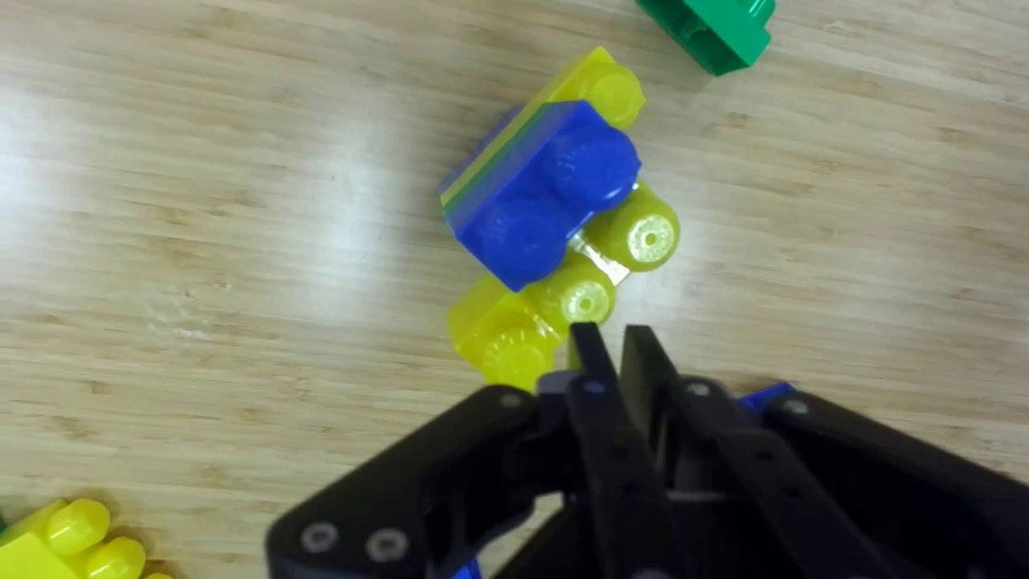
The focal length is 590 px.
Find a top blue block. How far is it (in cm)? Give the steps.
Pixel: (559, 178)
Opposite edges: (479, 260), (609, 125)
Size in pixels = √((609 - 479)² + (260 - 125)²) = 187 px
Real size ≈ 5.9 cm
Distance from the camera = focal length · real size / size in pixels = 590 · 5.9 / 187 = 18.6 cm
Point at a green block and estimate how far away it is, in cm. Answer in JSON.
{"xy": [716, 26], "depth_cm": 28.1}
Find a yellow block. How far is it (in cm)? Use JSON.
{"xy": [595, 81], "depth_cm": 21.2}
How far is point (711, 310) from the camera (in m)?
0.365
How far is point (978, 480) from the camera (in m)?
0.099
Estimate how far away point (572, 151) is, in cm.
18.2
